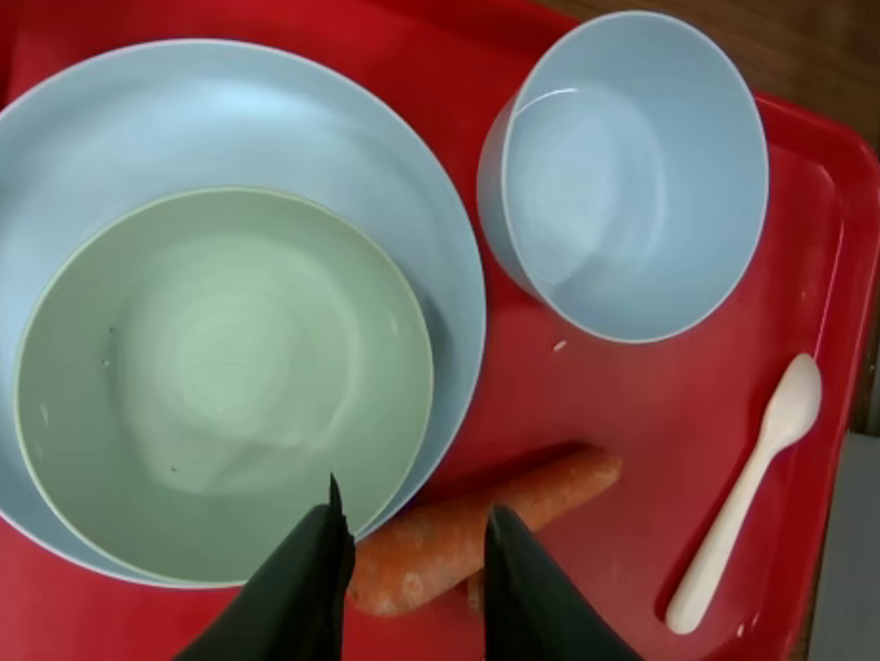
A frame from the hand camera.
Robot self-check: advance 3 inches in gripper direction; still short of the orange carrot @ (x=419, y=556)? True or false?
True
